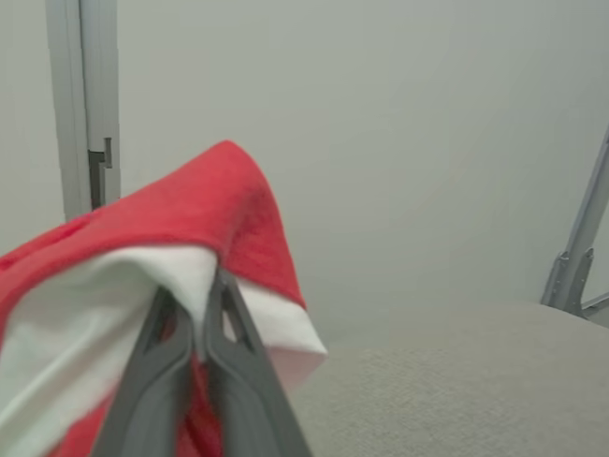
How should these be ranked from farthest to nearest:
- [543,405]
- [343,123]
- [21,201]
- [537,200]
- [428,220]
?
[537,200], [428,220], [343,123], [21,201], [543,405]

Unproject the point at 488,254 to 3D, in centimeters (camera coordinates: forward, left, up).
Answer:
(94.6, -34.1, -5.1)

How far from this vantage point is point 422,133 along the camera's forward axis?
745 mm

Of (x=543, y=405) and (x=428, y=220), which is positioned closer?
(x=543, y=405)

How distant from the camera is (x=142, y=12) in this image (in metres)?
0.453

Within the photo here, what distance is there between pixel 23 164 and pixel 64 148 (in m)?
0.044

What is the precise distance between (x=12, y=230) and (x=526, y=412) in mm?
475

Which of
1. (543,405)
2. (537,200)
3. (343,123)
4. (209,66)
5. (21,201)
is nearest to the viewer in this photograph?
(543,405)

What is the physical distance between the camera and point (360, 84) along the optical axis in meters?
0.651

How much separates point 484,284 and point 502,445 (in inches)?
28.40

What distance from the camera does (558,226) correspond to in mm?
1050

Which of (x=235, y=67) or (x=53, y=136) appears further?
(x=235, y=67)

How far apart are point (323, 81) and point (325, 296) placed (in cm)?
33.1

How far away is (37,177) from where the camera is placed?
1.418 feet

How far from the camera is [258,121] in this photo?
1.899 ft

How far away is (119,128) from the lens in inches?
18.69

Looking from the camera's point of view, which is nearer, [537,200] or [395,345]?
[395,345]

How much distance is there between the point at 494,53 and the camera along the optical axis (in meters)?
0.758

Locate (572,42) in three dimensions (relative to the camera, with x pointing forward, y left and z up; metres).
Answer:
(0.851, -0.431, 0.303)

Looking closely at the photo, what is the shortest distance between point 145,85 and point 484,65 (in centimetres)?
52.0

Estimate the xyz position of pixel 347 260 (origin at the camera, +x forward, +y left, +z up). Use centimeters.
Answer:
(75.9, -6.6, -5.2)

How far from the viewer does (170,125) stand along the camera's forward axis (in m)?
0.510

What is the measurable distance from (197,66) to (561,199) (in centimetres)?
80.8
